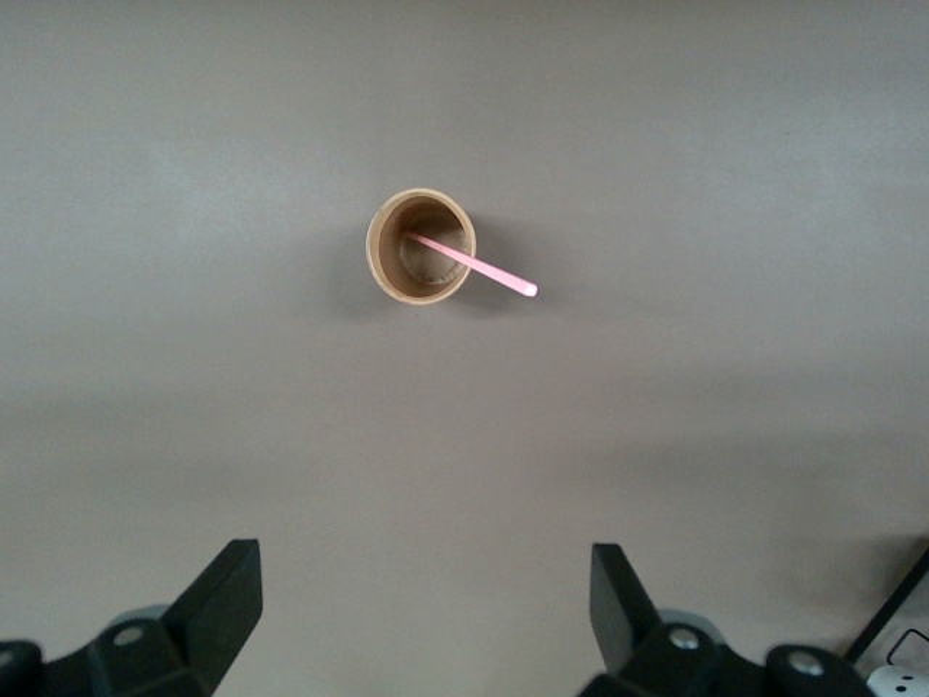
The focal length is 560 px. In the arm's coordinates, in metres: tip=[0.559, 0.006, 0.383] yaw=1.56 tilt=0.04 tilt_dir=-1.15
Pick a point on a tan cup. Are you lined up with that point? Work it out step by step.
Tan cup: pixel (411, 267)
Where the gripper would land: (468, 359)
Error right in the picture ≈ -0.052 m
Error up in the picture ≈ 0.088 m
Picture right, in the arm's axes = (cos(yaw), sin(yaw)) = (cos(1.56), sin(1.56)) = (0.011, 1.000)
Picture up, in the arm's axes = (-sin(yaw), cos(yaw)) = (-1.000, 0.011)
Move = error right × picture right + error up × picture up = -0.052 × (0.011, 1.000) + 0.088 × (-1.000, 0.011) = (-0.089, -0.051) m
New position = tip + move = (0.559, 0.006) + (-0.089, -0.051) = (0.470, -0.045) m
Length of the move = √((-0.089)² + (-0.051)²) = 0.103 m
Lined up (within 0.02 m)? 0.103 ≥ 0.02, so no
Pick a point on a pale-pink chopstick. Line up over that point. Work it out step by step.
Pale-pink chopstick: pixel (517, 283)
Where the gripper would land: (468, 359)
Error right in the picture ≈ 0.037 m
Error up in the picture ≈ 0.075 m
Picture right, in the arm's axes = (cos(yaw), sin(yaw)) = (cos(1.56), sin(1.56)) = (0.011, 1.000)
Picture up, in the arm's axes = (-sin(yaw), cos(yaw)) = (-1.000, 0.011)
Move = error right × picture right + error up × picture up = 0.037 × (0.011, 1.000) + 0.075 × (-1.000, 0.011) = (-0.075, 0.038) m
New position = tip + move = (0.559, 0.006) + (-0.075, 0.038) = (0.484, 0.044) m
Length of the move = √((-0.075)² + 0.038²) = 0.084 m
Already lined up (within 0.02 m)? 0.084 ≥ 0.02, so no
